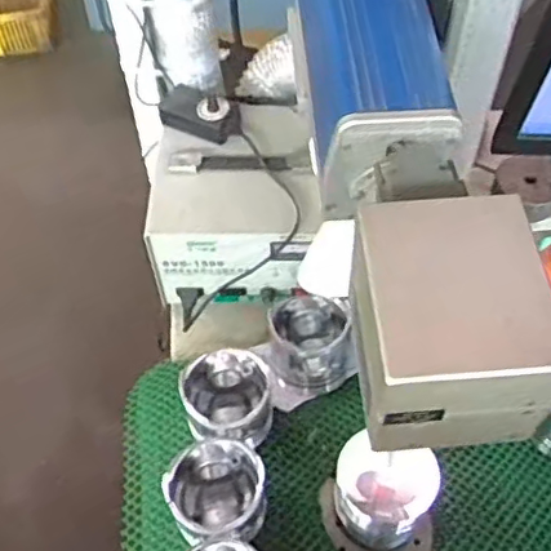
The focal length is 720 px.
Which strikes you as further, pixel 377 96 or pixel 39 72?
pixel 39 72

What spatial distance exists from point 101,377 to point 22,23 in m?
1.123

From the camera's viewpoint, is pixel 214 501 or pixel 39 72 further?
pixel 39 72

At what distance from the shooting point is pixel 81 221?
77.32 inches

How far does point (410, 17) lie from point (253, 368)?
387 millimetres

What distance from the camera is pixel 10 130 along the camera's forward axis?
207.2 centimetres

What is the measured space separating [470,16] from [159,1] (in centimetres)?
39.9

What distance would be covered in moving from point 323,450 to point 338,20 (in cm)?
44.2

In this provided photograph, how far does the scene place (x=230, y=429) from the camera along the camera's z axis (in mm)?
718

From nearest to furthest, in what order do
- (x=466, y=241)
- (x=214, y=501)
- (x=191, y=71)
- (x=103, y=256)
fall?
(x=466, y=241) < (x=214, y=501) < (x=191, y=71) < (x=103, y=256)

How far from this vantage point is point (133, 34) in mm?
853

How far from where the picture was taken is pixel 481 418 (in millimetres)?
392

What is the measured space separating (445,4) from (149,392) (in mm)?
509

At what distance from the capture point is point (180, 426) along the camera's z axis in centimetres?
78.6

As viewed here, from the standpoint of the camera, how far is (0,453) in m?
1.601

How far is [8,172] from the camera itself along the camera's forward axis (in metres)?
2.022

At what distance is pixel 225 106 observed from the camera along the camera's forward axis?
844mm

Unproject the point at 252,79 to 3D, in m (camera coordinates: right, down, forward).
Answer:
(-0.029, -0.247, 0.910)

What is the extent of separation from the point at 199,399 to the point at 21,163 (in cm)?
147.0

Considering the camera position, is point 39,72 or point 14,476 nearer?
point 14,476

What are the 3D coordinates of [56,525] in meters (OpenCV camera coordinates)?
(-0.430, 0.492, 1.448)

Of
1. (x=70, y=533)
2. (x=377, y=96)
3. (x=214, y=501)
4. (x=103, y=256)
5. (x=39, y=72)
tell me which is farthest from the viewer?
(x=39, y=72)

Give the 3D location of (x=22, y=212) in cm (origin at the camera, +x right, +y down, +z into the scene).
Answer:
(-67.9, -17.0, 197.8)
